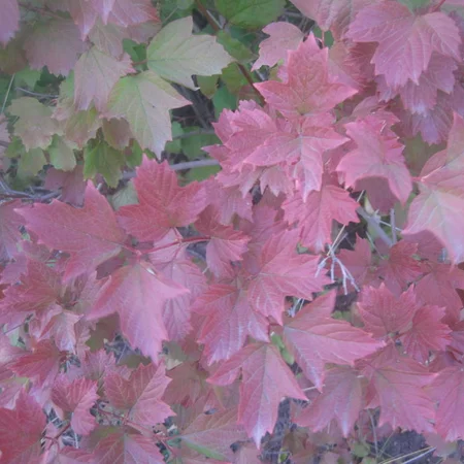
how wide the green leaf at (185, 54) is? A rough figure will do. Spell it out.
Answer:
sixty millimetres
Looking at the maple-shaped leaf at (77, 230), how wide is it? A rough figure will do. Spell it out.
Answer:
seventy-nine millimetres
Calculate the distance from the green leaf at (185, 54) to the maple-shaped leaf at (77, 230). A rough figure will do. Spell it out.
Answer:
two hundred thirteen millimetres
